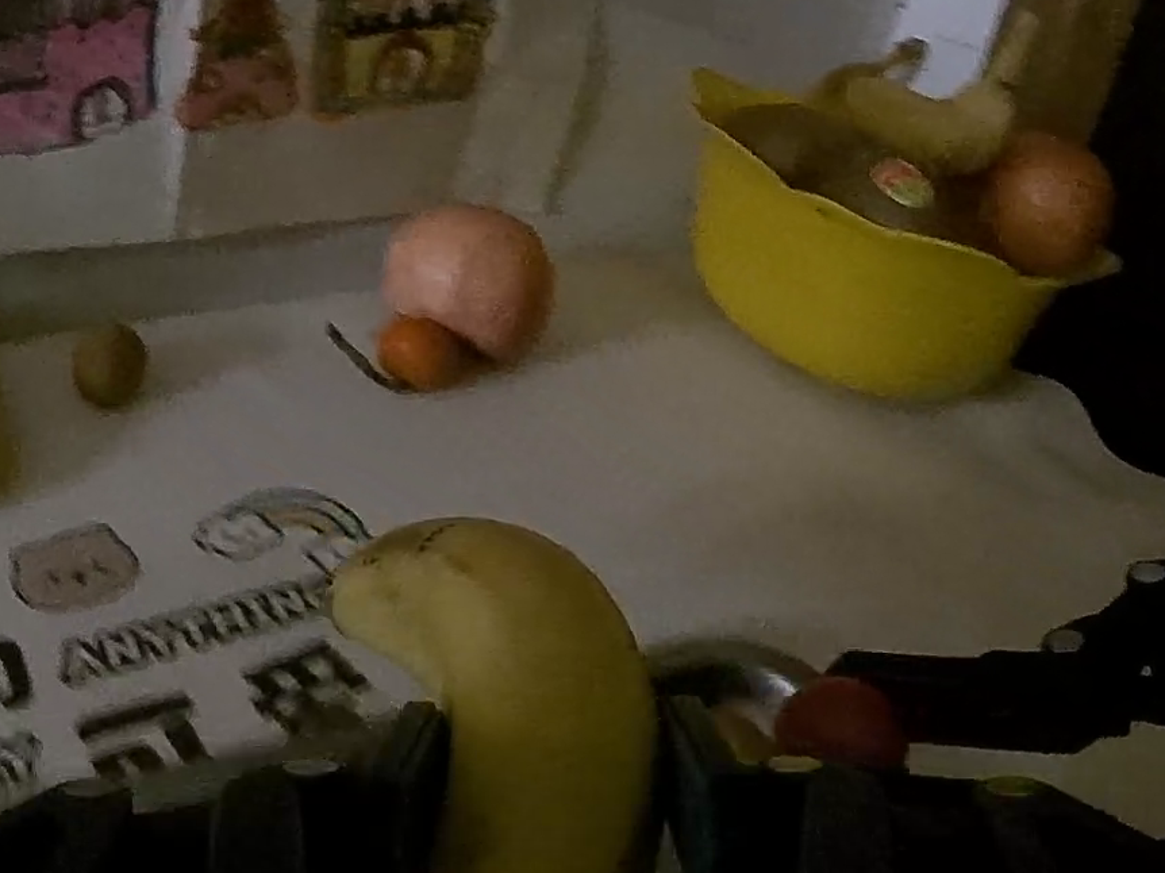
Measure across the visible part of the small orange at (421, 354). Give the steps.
Physical size ≈ 3.7 cm
Endpoints: (382, 331), (463, 380)
Size in the image = √((463 - 382)² + (380 - 331)²) = 95 px
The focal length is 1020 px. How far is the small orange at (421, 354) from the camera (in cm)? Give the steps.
Distance from the camera = focal length × physical size / size in the image = 1020 × 3.7 / 95 = 39.7 cm
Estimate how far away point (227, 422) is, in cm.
35.0
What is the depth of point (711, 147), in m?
0.43
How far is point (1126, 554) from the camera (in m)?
0.41
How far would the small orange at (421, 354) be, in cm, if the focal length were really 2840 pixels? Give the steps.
Distance from the camera = focal length × physical size / size in the image = 2840 × 3.7 / 95 = 110.6 cm
